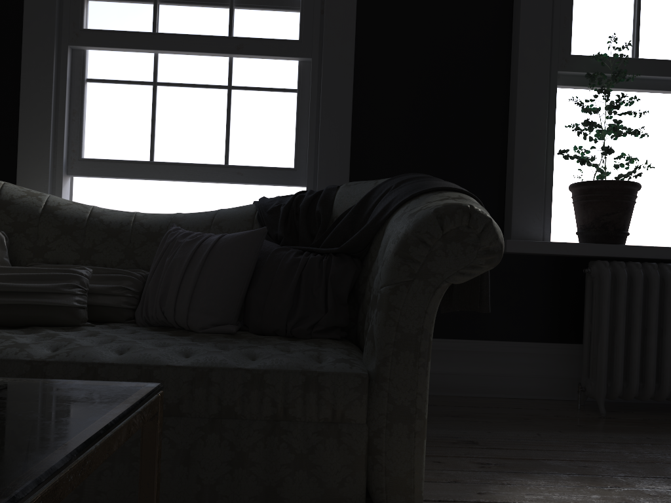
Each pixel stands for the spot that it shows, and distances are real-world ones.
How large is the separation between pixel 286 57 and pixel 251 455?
2350mm

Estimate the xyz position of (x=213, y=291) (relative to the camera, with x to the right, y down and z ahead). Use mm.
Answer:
(-476, 112, 2276)

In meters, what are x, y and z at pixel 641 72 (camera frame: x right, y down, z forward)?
(1.76, -1.10, 3.34)

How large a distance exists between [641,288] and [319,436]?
2160mm

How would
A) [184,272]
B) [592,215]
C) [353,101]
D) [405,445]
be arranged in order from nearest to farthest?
[405,445] → [184,272] → [592,215] → [353,101]

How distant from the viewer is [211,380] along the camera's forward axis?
173 cm

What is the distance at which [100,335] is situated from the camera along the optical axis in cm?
210

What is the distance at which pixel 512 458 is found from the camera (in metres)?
2.31

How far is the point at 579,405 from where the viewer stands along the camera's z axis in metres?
3.17

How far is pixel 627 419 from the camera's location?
3.01 meters

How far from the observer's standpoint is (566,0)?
3.33 meters

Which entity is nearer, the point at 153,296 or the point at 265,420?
the point at 265,420

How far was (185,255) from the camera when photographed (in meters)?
2.37

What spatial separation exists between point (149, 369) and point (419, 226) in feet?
3.01

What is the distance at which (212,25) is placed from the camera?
10.8ft

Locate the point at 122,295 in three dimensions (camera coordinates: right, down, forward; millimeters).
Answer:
(-907, 136, 2470)

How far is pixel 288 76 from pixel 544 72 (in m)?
1.46

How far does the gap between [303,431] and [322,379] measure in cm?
17

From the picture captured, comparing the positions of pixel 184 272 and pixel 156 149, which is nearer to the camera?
pixel 184 272

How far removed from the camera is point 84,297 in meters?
2.33

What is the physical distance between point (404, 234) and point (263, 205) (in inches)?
45.0

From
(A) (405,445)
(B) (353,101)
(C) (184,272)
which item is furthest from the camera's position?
(B) (353,101)

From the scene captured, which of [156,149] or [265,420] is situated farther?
[156,149]
